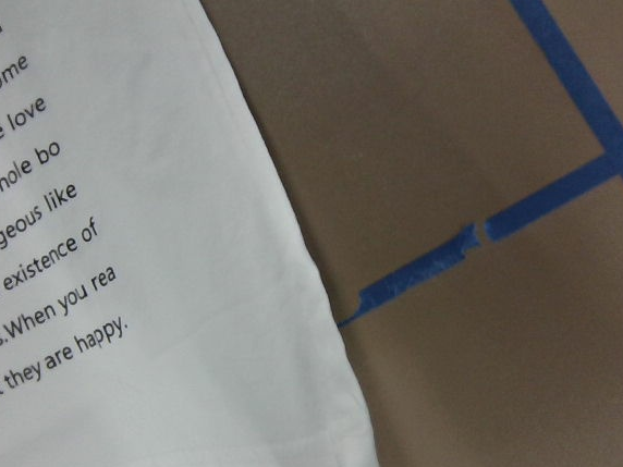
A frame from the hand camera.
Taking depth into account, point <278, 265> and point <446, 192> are 7.8 cm apart.
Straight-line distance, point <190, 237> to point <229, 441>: 9.6 cm.
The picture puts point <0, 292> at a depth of 24.6 cm.
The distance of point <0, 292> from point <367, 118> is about 19.6 cm.
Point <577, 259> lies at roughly 20.4 cm from the camera.
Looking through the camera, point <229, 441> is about 23.2 cm away.
